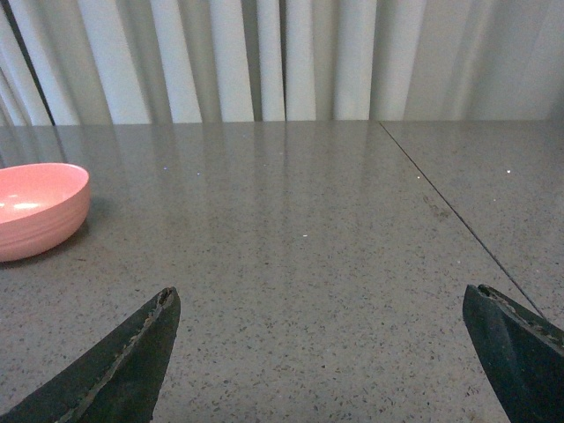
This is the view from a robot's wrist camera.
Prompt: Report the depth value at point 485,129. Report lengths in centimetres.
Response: 66.3 centimetres

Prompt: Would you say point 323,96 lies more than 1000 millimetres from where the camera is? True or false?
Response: false

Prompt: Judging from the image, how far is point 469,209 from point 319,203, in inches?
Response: 6.5 inches

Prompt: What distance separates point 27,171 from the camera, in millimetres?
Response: 359 millimetres

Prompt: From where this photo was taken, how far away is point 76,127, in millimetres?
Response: 671 millimetres

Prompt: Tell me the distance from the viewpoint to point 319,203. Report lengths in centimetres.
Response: 40.2 centimetres

